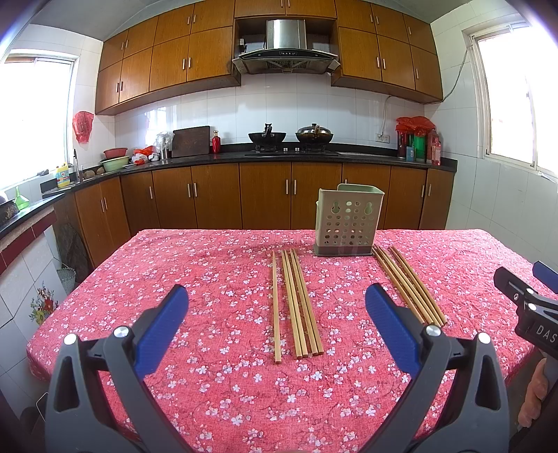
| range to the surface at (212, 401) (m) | 0.160 |
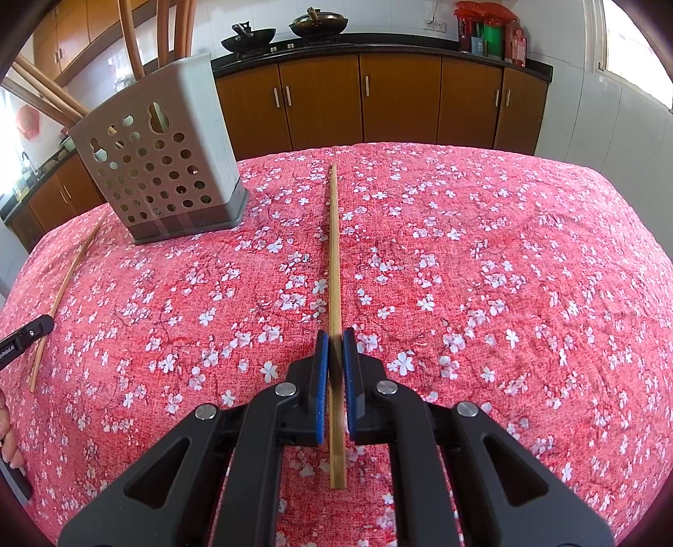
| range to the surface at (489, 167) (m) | 0.254 |
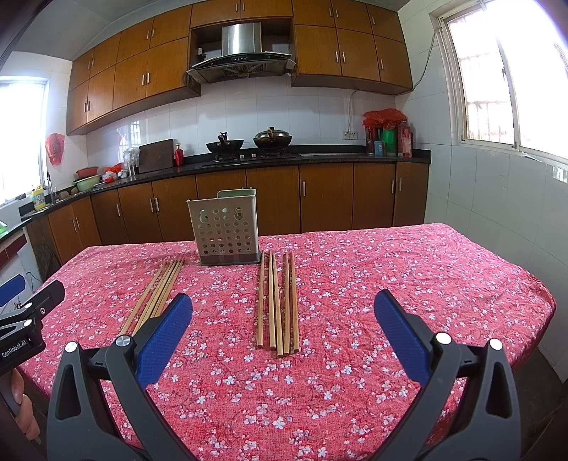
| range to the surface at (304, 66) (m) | 1.440 |
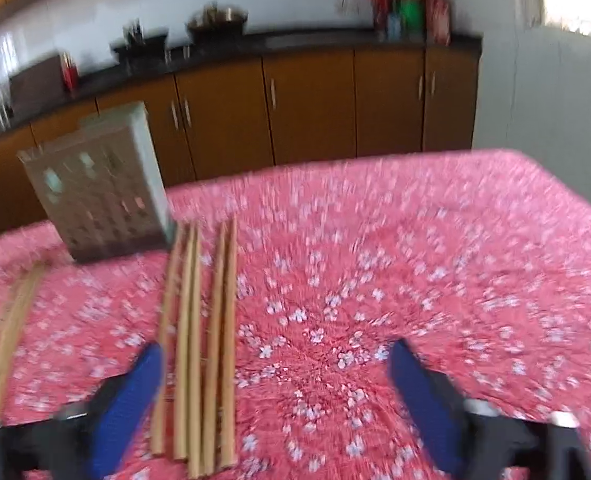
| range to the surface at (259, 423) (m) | 0.178 |
